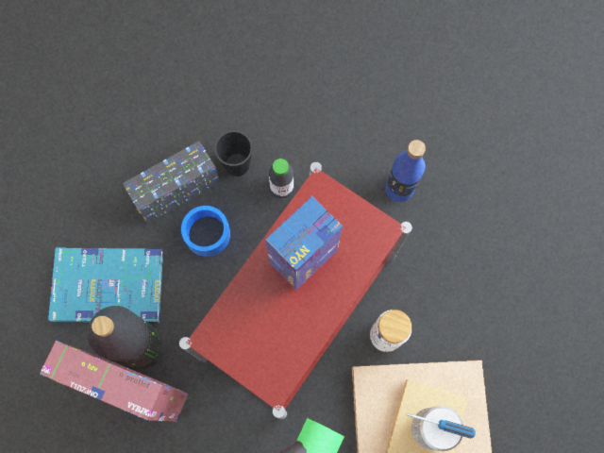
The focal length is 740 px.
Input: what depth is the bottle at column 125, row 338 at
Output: 1.20 m
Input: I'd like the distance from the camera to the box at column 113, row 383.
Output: 1.16 m
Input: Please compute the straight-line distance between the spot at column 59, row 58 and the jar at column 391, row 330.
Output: 0.93 m
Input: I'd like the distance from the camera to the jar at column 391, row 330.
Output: 1.33 m
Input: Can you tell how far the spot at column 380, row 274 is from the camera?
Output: 1.50 m
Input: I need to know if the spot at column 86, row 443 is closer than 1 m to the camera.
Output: no
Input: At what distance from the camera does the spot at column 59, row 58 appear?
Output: 1.62 m
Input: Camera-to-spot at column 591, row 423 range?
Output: 1.43 m
